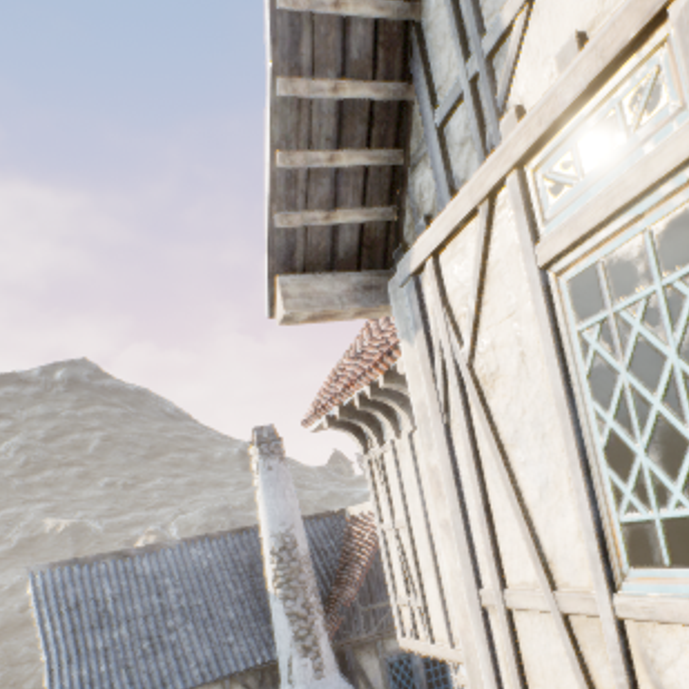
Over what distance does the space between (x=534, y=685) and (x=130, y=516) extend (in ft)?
261

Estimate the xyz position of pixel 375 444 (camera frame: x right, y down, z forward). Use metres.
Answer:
(0.38, 1.20, 8.22)

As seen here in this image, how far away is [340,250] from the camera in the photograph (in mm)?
4794

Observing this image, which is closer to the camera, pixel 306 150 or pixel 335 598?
pixel 306 150

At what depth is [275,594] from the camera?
582 inches

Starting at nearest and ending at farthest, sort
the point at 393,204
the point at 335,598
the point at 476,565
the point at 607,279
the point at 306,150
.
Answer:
the point at 607,279 → the point at 476,565 → the point at 306,150 → the point at 393,204 → the point at 335,598

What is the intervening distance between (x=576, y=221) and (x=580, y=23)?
86cm

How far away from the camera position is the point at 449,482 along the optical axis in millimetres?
3908

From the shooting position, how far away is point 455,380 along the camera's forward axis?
3734 millimetres

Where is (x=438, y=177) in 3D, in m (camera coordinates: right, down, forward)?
(0.55, -0.91, 4.21)

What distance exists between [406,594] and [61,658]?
9.82 meters

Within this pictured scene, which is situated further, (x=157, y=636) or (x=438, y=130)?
(x=157, y=636)

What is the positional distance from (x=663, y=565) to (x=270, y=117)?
3.20 meters

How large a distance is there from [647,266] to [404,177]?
2477 millimetres

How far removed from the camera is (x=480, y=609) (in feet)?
12.0

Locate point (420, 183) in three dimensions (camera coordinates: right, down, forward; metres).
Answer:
(0.48, -0.94, 4.53)

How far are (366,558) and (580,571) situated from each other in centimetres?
1340

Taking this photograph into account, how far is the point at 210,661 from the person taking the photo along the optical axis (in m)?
14.6

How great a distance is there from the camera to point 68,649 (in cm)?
1448

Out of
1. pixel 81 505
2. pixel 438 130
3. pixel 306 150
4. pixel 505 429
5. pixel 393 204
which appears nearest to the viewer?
pixel 505 429

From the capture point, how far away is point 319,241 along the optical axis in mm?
4722

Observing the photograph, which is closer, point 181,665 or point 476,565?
point 476,565

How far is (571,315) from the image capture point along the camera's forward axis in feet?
9.25
